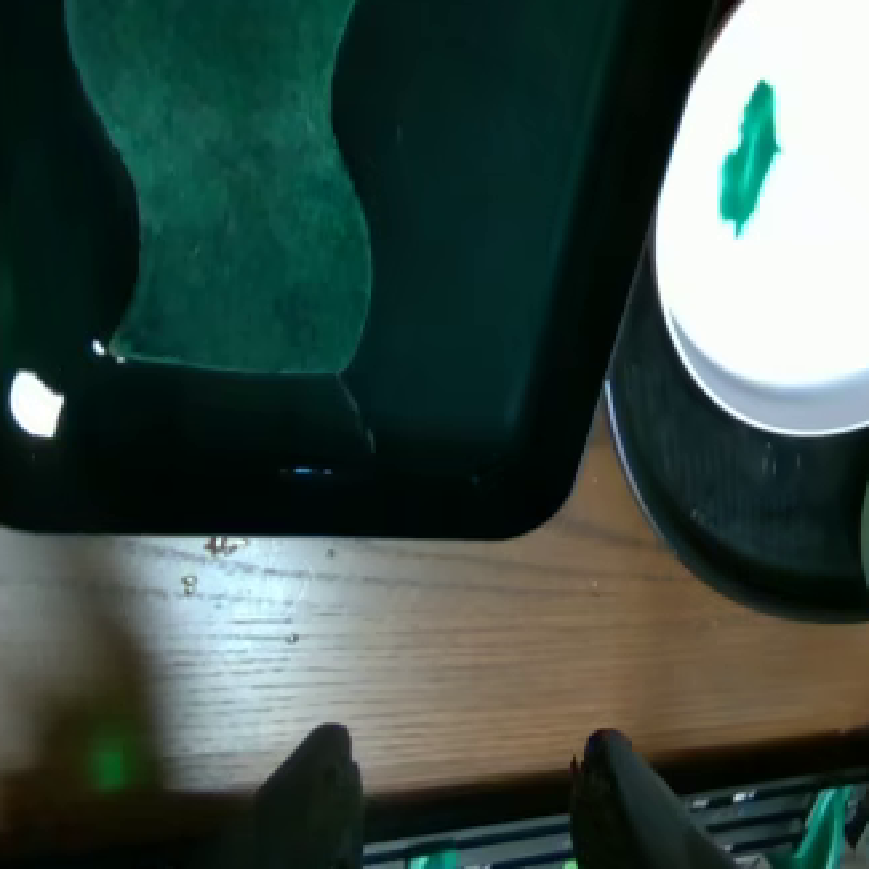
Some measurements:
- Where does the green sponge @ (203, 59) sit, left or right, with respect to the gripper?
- left
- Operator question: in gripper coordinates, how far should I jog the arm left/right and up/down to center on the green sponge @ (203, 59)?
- 0.065 metres to the left, then 0.068 metres up
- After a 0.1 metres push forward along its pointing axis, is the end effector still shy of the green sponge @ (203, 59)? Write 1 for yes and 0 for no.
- 1
